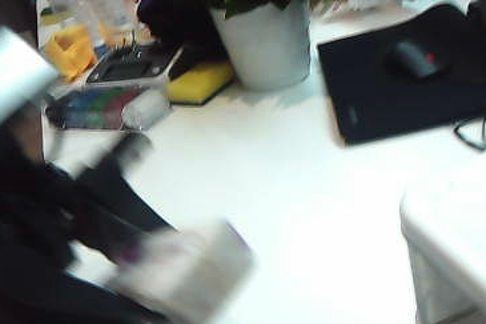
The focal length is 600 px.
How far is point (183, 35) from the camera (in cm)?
103.0
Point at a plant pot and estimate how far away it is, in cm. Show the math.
Pixel: (265, 39)
Edge pixels: (259, 7), (269, 89)
Size in pixels = sqrt((269 - 259)^2 + (89 - 7)^2) = 83 px
True size ≈ 12.8 cm
Distance = focal length * true size / size in pixels = 600 * 12.8 / 83 = 92.5 cm
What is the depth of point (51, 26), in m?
1.55
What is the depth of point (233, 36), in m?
0.90
